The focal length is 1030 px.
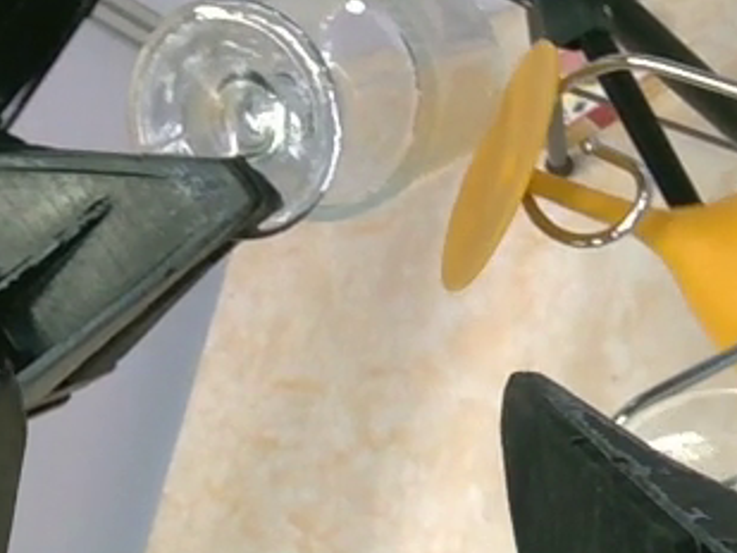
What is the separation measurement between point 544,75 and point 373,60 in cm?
7.6

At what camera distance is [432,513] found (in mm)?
719

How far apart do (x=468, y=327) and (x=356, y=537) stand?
17.4 centimetres

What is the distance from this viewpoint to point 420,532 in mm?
722

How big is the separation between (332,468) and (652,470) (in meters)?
0.71

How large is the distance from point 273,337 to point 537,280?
0.28m

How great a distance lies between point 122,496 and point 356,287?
32.7 cm

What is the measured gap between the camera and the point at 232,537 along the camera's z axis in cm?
85.9

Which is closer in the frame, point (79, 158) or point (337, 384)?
point (79, 158)

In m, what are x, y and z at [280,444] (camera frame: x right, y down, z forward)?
(-0.075, 0.139, 0.859)

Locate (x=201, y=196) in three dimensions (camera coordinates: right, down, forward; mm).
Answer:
(-38, -18, 232)

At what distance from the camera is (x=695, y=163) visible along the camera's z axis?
2.199 feet

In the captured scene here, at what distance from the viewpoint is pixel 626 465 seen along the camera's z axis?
0.353 feet

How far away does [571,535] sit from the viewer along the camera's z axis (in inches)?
4.61

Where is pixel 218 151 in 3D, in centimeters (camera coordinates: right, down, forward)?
(-3.5, -2.9, 23.8)

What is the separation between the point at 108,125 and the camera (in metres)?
0.99

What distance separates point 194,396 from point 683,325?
0.49 m

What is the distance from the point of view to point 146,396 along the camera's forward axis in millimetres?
1009

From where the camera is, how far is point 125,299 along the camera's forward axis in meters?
0.24
